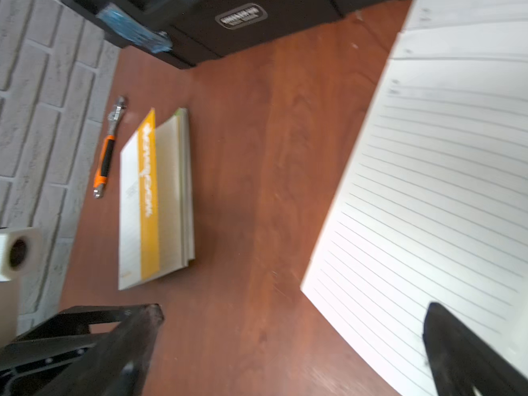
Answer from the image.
(1) What distance separates the notebook @ (156,240) from the camera?
Solution: About 34.4 centimeters.
(2) Horizontally speaking, is the notebook @ (156,240) right of the tool tip? (yes/no)
Solution: No.
